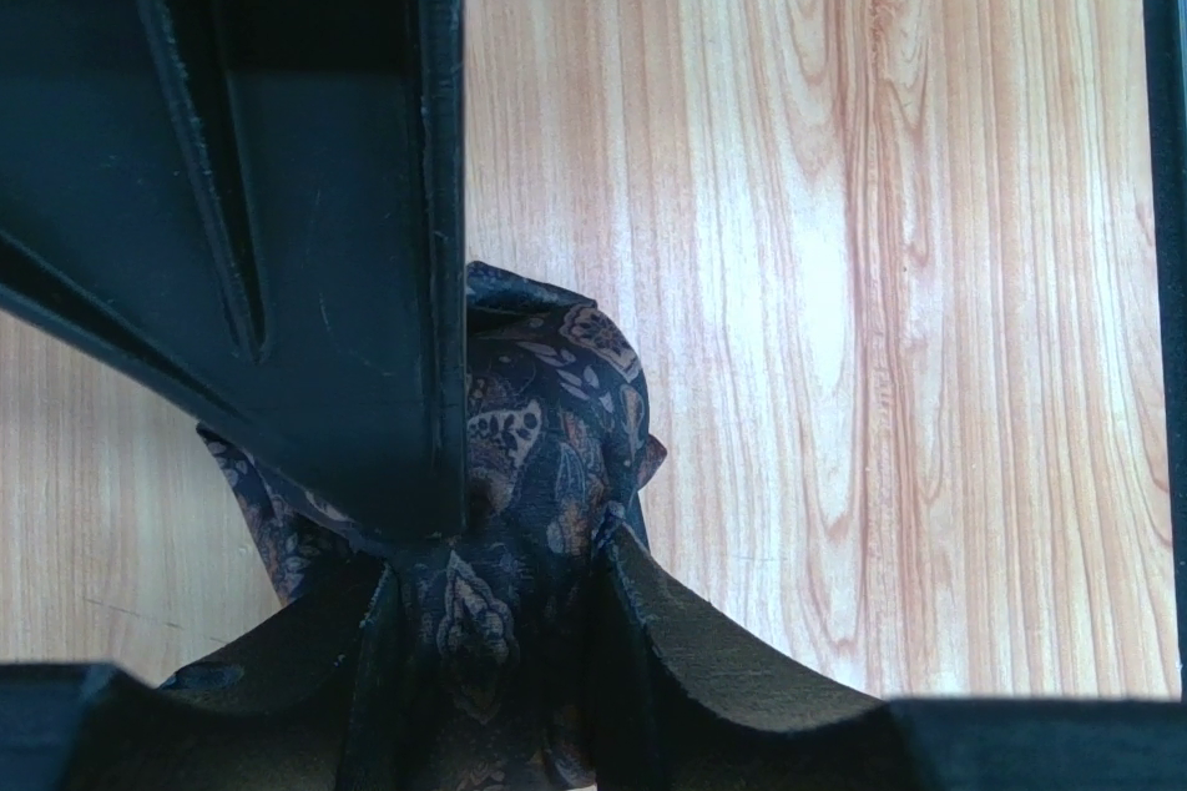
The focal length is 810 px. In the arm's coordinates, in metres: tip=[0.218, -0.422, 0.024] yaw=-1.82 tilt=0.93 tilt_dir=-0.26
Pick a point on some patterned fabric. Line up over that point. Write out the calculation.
Patterned fabric: pixel (562, 451)
Spot straight below the gripper: (505, 528)
Offset right in the image: about 0.009 m
Offset up in the image: about 0.014 m
Image right, in the arm's axes = (cos(yaw), sin(yaw)) = (cos(-1.82), sin(-1.82)) = (-0.247, -0.969)
Image up, in the arm's axes = (-sin(yaw), cos(yaw)) = (0.969, -0.247)
Move = offset right * image right + offset up * image up = 0.009 * (-0.247, -0.969) + 0.014 * (0.969, -0.247) = (0.011, -0.012) m
New position = tip + move = (0.218, -0.422) + (0.011, -0.012) = (0.229, -0.434) m
Length of the move = sqrt(0.011^2 + (-0.012)^2) = 0.016 m
Lined up before moving (within 0.02 m)? 0.016 < 0.02, so yes
